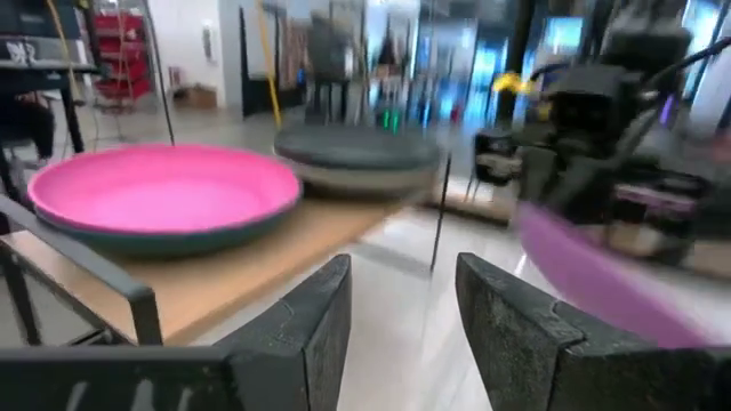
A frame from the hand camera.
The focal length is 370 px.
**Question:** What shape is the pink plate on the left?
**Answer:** The pink plate is round, with a raised rim.

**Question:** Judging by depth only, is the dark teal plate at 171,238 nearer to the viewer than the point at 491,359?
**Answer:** nope

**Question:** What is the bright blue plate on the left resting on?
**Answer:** The plate on the left is pink, not blue; it's on a wooden surface.

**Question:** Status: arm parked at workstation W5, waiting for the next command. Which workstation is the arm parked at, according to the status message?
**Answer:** The arm is parked at workstation W5.

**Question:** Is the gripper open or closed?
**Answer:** It's open.

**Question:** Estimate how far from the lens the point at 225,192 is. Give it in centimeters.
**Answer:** 36.1

